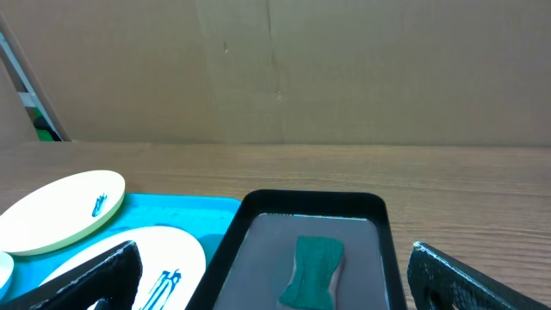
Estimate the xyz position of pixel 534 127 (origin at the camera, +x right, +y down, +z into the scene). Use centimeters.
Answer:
(47.3, -4.7, 50.1)

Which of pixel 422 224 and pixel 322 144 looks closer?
pixel 422 224

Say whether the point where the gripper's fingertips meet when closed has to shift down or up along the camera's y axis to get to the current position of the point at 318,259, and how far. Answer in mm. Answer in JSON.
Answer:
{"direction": "down", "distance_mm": 75}

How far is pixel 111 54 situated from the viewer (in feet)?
2.246

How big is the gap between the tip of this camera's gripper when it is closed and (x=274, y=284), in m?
0.227

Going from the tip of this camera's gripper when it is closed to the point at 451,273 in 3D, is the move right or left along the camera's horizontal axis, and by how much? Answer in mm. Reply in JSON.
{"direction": "right", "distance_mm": 47}

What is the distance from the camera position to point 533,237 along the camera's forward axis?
1.057ft

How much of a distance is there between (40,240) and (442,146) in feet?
2.343

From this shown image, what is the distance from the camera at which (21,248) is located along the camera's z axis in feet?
1.251

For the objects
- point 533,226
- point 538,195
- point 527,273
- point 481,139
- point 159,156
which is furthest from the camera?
point 159,156

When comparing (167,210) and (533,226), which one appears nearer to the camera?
(533,226)

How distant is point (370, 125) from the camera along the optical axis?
58.6 centimetres

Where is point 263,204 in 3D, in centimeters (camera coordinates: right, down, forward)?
(-1.3, 7.3, 40.6)

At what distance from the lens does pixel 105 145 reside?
0.782m

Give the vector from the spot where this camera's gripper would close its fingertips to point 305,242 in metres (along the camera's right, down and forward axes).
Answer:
(0.036, 0.065, 0.219)

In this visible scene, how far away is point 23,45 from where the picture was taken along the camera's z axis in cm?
76.5

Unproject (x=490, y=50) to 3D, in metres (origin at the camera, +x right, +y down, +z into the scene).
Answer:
(0.369, -0.176, 0.469)

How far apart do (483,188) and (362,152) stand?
21.3cm

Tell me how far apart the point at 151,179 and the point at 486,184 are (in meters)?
0.591

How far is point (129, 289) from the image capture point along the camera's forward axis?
8.9 centimetres

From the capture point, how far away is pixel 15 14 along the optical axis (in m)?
0.722

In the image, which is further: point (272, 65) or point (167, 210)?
point (272, 65)

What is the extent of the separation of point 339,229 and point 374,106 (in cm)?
30.4

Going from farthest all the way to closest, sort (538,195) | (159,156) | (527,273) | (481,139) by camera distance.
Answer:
1. (159,156)
2. (481,139)
3. (538,195)
4. (527,273)

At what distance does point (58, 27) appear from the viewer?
0.700 m

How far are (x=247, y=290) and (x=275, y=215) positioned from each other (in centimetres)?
12.8

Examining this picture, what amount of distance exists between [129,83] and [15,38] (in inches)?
14.61
